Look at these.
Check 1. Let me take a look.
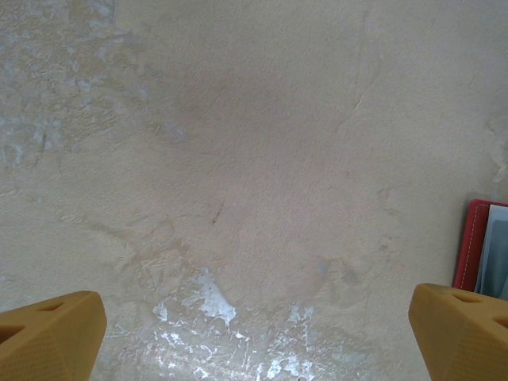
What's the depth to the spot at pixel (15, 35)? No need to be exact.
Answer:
162 millimeters.
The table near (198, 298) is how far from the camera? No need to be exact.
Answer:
179 millimeters.
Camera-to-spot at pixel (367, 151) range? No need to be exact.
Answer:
196 millimeters.
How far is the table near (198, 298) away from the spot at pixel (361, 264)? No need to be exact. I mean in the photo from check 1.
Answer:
102 millimeters.
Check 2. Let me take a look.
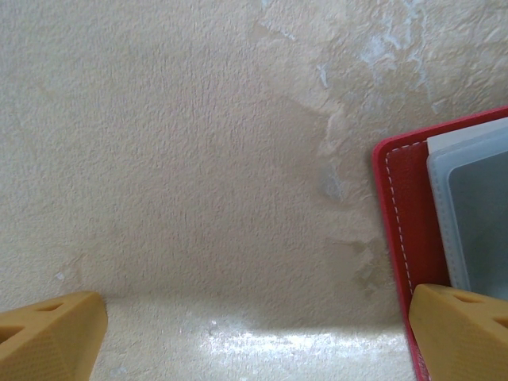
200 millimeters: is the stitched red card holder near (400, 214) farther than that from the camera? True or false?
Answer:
False.
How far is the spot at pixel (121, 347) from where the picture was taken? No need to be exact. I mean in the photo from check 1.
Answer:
172 millimeters.
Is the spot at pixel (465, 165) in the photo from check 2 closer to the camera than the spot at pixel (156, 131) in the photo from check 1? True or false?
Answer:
True.
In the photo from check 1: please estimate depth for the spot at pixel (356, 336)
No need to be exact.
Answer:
196 millimeters.
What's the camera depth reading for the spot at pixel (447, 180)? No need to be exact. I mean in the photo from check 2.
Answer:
85 millimeters.
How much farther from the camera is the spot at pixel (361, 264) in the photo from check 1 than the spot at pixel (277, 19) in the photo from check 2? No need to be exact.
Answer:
111 millimeters.
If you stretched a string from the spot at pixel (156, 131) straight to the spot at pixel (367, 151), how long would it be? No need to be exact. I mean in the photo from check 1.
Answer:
129 millimeters.
